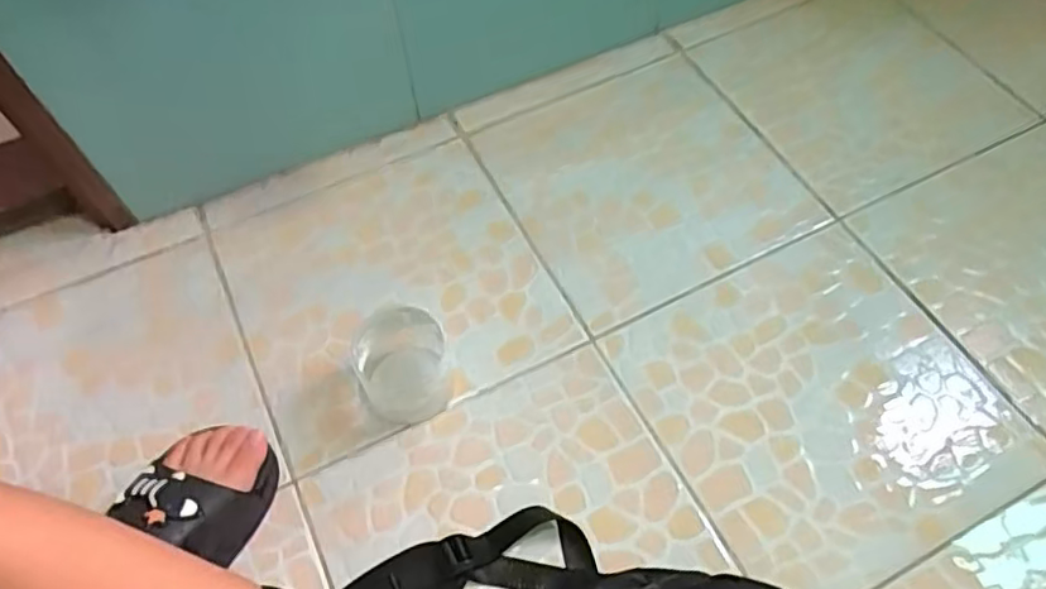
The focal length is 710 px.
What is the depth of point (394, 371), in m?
0.602
